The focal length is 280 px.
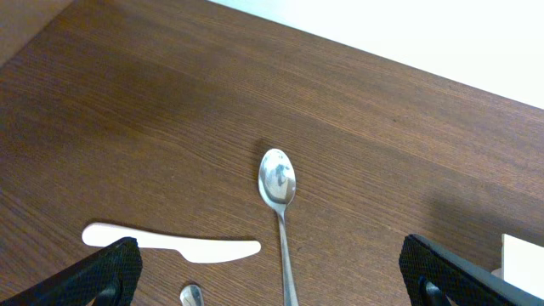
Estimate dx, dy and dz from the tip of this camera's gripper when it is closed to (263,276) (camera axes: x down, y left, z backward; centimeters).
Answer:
(8.7, 0.9, -17.5)

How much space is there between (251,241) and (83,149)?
0.223 m

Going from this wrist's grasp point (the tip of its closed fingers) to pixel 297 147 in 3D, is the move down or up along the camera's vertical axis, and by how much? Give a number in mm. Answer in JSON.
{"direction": "up", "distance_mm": 41}

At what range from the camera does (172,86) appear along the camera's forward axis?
0.366m

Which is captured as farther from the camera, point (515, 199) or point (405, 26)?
point (405, 26)

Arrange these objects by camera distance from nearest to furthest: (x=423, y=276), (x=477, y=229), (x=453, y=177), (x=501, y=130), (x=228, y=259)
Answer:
(x=423, y=276) < (x=228, y=259) < (x=477, y=229) < (x=453, y=177) < (x=501, y=130)

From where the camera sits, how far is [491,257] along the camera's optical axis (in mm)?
290

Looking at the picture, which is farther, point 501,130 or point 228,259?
point 501,130

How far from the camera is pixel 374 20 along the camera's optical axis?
0.373 meters

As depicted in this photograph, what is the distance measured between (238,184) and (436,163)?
0.241m

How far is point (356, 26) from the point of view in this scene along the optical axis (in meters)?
0.390

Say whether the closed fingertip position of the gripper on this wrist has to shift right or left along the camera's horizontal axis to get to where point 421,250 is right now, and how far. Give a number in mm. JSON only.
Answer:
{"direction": "right", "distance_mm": 46}

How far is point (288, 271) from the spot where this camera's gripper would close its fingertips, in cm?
19.7

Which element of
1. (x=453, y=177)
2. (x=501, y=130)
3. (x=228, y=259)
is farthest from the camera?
(x=501, y=130)

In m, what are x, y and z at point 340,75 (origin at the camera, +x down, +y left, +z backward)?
(-0.111, -0.095, -0.389)

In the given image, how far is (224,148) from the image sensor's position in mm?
330

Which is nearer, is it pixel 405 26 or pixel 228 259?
pixel 228 259

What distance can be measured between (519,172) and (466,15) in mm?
202

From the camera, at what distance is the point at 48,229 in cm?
27.9

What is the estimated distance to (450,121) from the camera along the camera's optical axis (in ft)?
1.195

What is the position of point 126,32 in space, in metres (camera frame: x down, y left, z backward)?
(-0.180, 0.218, -0.406)

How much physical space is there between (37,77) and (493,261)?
58.9 centimetres

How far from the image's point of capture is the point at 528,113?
377 millimetres

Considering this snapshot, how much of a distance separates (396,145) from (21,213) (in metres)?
0.426

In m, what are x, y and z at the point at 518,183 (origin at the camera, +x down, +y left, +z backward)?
(0.035, -0.295, -0.329)

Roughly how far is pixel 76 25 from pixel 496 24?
566 mm

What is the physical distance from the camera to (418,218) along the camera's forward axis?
0.999 ft
